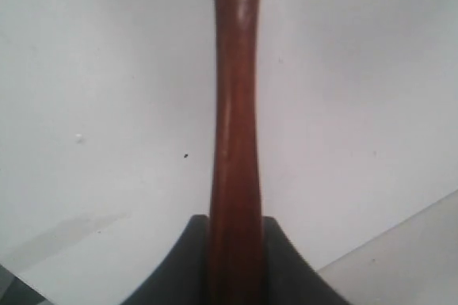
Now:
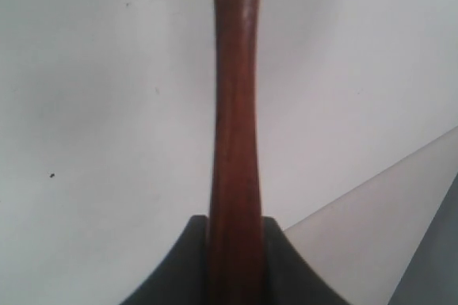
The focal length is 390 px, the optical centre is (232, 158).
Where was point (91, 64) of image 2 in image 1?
[207, 38]
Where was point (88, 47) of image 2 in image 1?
[203, 21]
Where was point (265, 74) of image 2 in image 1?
[390, 27]
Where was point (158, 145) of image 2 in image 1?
[275, 117]
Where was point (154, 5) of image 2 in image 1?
out of view
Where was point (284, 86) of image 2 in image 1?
[414, 38]
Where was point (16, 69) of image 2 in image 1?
[140, 51]
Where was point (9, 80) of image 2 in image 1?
[135, 63]
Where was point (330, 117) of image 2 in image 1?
out of view
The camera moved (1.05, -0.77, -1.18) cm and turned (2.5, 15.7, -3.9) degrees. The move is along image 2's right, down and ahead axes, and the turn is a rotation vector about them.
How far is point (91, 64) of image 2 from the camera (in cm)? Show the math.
In image 1: (207, 38)
Lens distortion: small
Corrected for the turn = (207, 38) rotated by (-2.5, -15.7, 3.9) degrees = (104, 45)
Disparity in y = 45 − 64 = -19 px
Pixels from centre = 45 − 158 = -113 px
Depth = (focal length × move down − pixels from centre × move ahead) / disparity = (390 × (-0.77) − (-113) × (-1.18)) / (-19) = (-300.3 − 133.34) / (-19) = -433.64 / (-19) = 22.8 cm
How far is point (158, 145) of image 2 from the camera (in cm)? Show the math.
In image 1: (275, 117)
Lens distortion: small
Corrected for the turn = (275, 117) rotated by (-2.5, -15.7, 3.9) degrees = (170, 133)
Disparity in x = 170 − 158 = 12 px
Pixels from centre = 170 − 232 = -62 px
Depth = (focal length × move right − pixels from centre × move ahead) / disparity = (390 × 1.05 − (-62) × (-1.18)) / 12 = (409.5 − 73.16) / 12 = 336.34 / 12 = 28.0 cm
